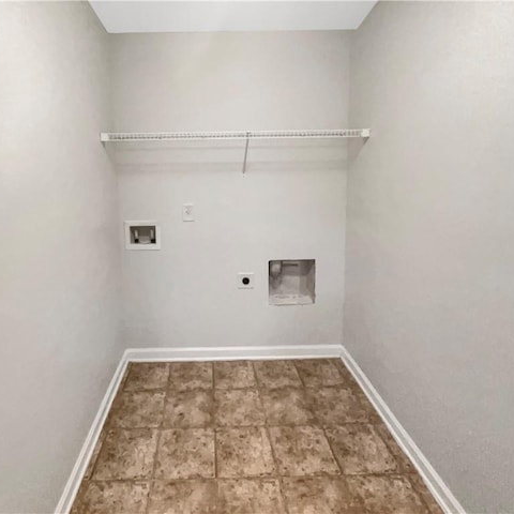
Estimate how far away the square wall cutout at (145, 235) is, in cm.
260.7
